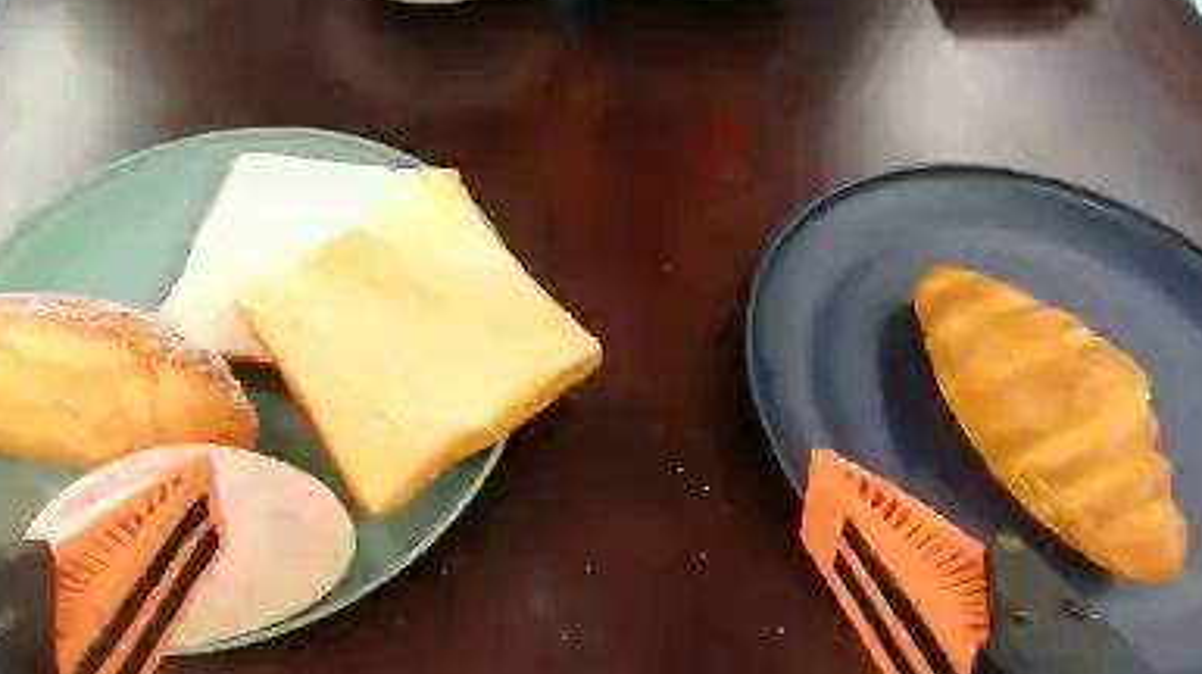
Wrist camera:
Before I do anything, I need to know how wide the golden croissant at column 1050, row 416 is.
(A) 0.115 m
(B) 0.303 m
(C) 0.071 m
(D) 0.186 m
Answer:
C
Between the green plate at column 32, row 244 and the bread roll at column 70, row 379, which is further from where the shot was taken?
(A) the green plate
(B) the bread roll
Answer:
A
